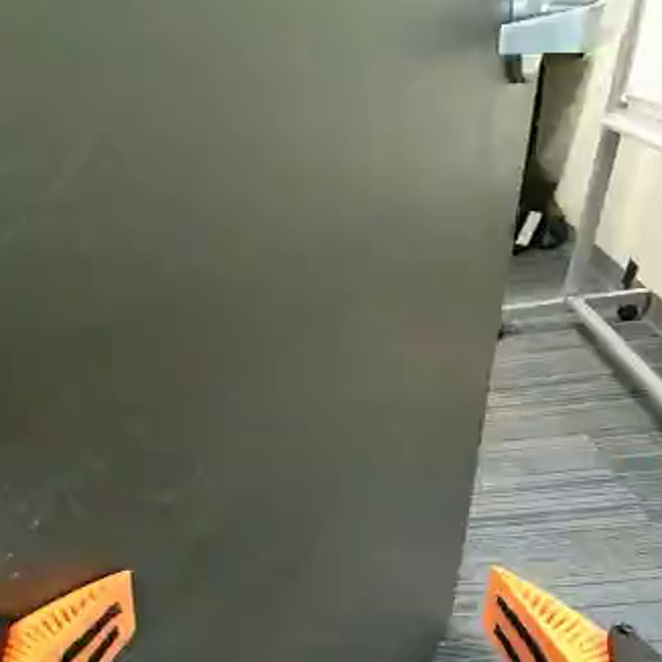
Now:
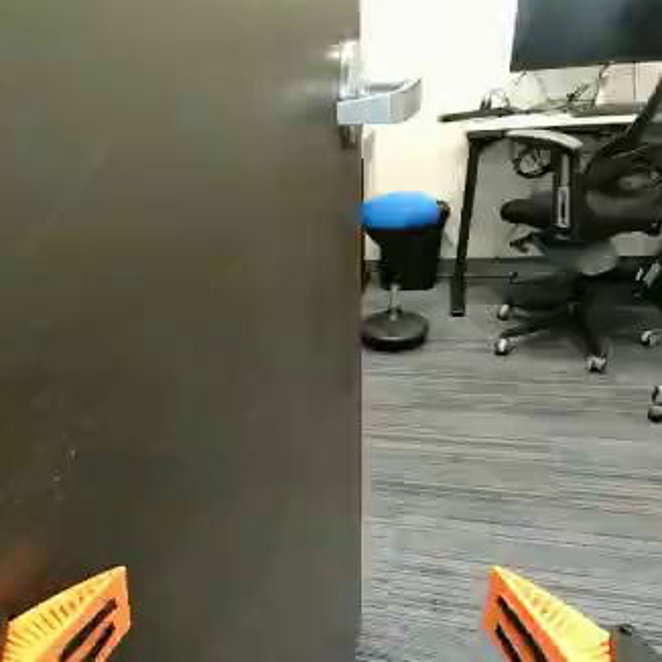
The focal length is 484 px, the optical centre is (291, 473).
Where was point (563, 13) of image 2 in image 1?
out of view
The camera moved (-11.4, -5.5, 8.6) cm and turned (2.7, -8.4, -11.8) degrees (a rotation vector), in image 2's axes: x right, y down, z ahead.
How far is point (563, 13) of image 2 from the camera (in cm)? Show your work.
Match in image 1: out of view, so can't triangulate
Depth by eye ≈ 195.6 cm
